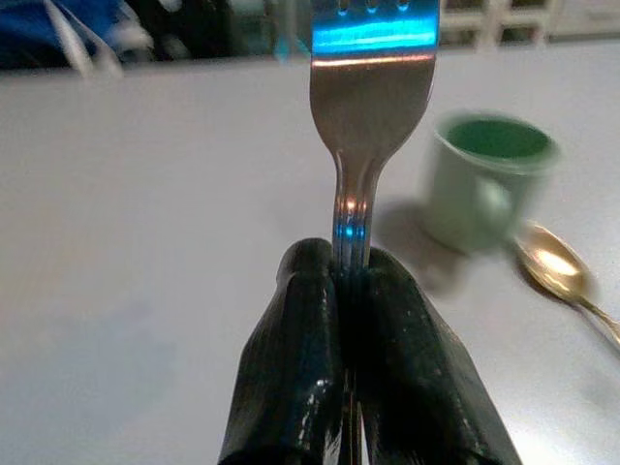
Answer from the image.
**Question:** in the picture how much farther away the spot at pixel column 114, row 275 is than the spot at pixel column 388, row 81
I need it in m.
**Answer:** Around 0.172 metres, I think.

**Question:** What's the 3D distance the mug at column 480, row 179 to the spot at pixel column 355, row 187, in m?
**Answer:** ~0.187 metres

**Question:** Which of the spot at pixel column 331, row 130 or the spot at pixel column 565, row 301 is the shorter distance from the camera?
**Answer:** That would be the spot at pixel column 331, row 130.

